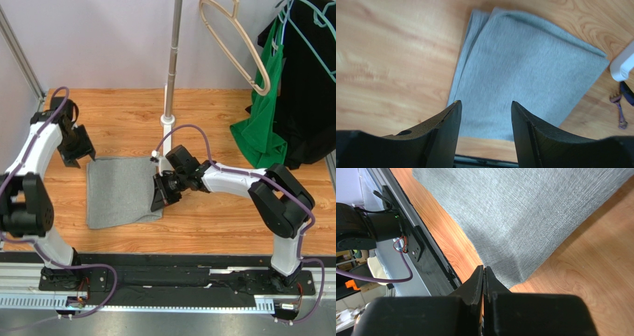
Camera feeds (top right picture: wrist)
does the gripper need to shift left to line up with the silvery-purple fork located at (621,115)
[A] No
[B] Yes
A

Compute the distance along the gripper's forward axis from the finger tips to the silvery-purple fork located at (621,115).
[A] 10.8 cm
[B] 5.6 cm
A

